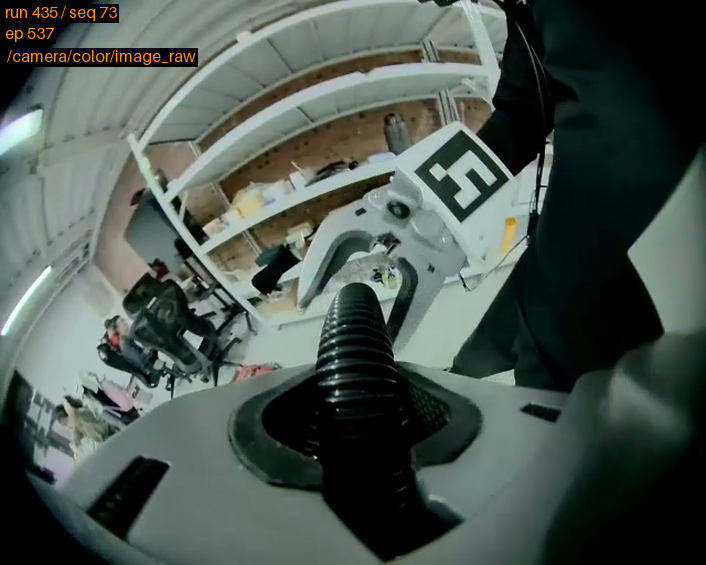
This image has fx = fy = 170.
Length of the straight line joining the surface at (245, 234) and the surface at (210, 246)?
around 63.1 cm
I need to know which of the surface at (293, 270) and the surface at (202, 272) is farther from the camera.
the surface at (202, 272)
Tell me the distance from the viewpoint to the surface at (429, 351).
around 98.9 cm
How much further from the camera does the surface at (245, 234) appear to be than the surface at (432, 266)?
around 131.4 cm
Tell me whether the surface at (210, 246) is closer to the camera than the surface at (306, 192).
no
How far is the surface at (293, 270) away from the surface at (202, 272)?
around 127.4 cm
